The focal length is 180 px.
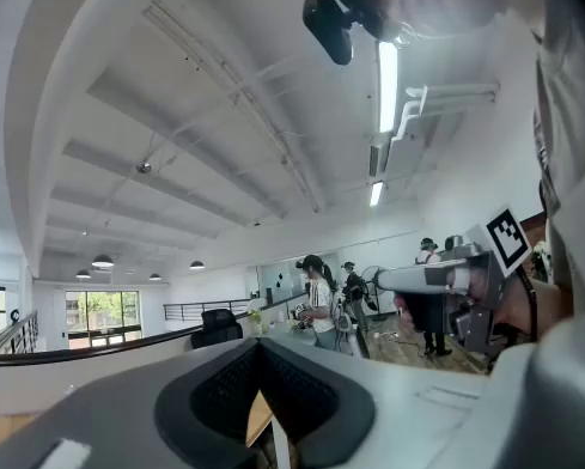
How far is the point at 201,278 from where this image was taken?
6236 mm

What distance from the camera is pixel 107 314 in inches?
142.91

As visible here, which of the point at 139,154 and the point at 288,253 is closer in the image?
the point at 139,154

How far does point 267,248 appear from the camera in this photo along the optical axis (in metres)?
6.154

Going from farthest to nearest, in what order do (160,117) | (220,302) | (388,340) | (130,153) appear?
(220,302), (388,340), (130,153), (160,117)

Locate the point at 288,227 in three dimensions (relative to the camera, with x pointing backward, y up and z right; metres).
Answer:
(-6.142, 0.227, -0.117)

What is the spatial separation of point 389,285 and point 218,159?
360.3 cm

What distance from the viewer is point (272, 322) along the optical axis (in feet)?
7.435

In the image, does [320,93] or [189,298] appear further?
[189,298]

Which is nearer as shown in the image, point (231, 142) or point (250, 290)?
point (231, 142)

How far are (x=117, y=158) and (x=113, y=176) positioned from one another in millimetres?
519

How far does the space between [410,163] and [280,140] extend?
3007 mm

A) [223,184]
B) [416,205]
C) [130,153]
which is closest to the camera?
[130,153]

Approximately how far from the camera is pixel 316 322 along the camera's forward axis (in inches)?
60.79

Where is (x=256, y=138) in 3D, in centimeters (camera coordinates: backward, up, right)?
(-282.6, 162.4, -55.1)

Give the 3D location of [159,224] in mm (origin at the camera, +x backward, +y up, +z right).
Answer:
(-4432, 377, -3853)

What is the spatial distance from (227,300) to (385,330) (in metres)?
4.977

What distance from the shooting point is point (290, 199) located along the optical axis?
5.293 m

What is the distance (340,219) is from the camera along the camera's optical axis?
5.736m

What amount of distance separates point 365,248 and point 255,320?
4343 mm

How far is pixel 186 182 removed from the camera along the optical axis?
362.0 cm

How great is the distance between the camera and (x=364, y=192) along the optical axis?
5.178 meters

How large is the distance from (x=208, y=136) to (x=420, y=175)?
4787 mm
